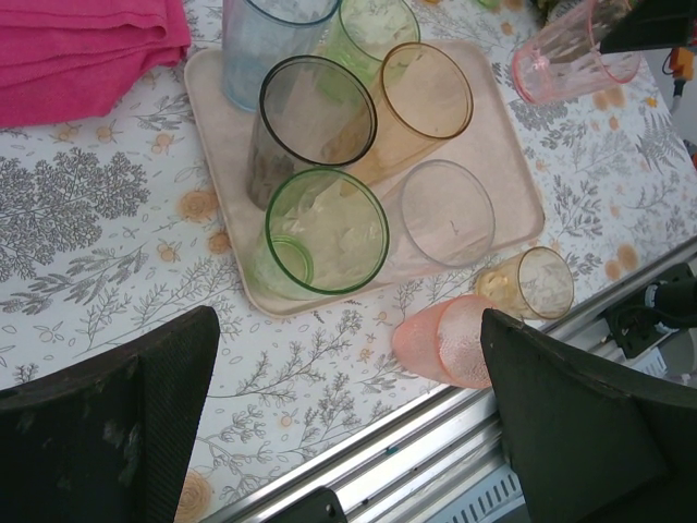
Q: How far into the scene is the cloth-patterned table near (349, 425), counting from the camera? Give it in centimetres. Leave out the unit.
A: 39.5
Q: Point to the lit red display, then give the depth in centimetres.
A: Lit red display not visible
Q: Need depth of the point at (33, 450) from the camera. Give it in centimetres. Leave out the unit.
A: 6.3
